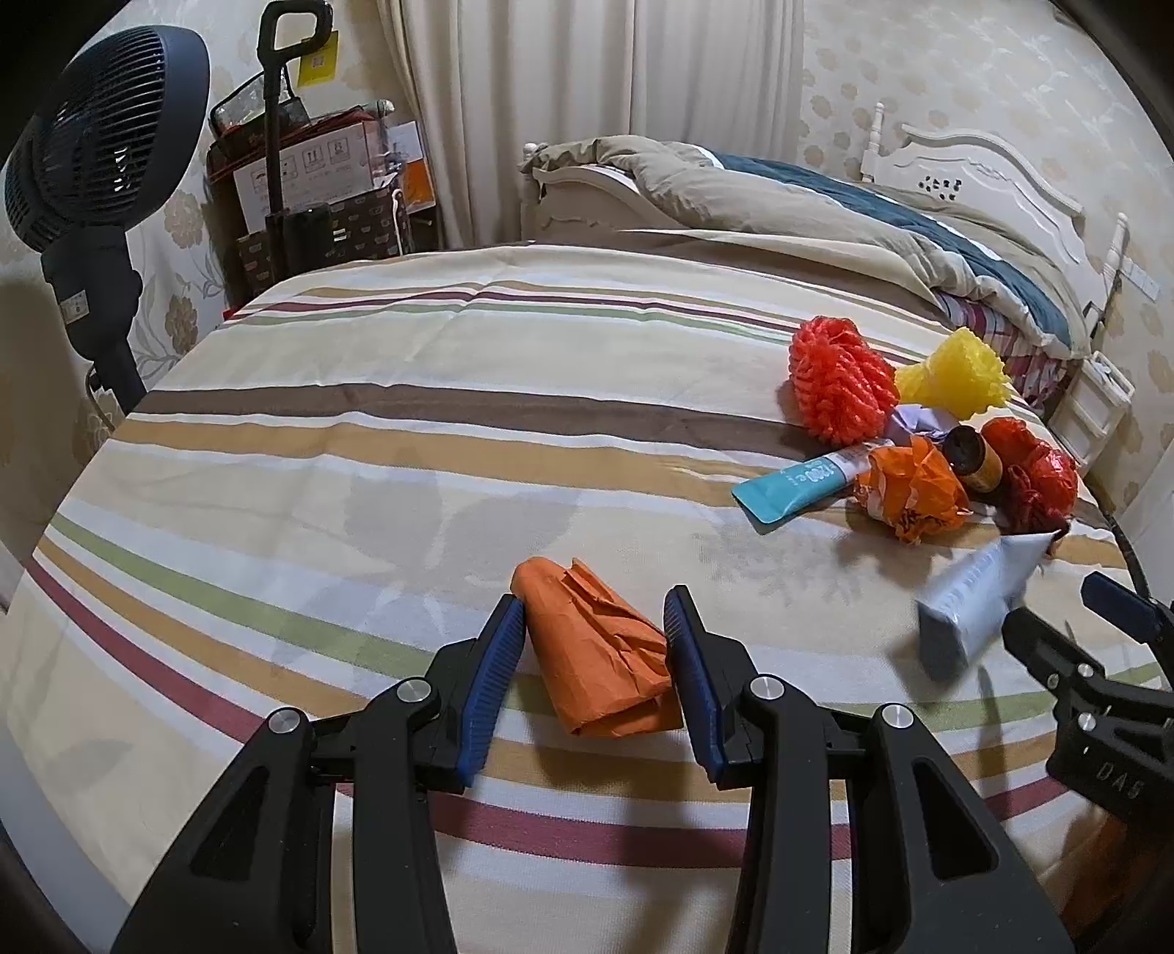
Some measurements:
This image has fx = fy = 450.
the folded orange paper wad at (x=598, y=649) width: 30 millimeters
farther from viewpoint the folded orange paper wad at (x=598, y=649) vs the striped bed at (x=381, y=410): the striped bed
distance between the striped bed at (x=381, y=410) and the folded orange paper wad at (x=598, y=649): 170 millimeters
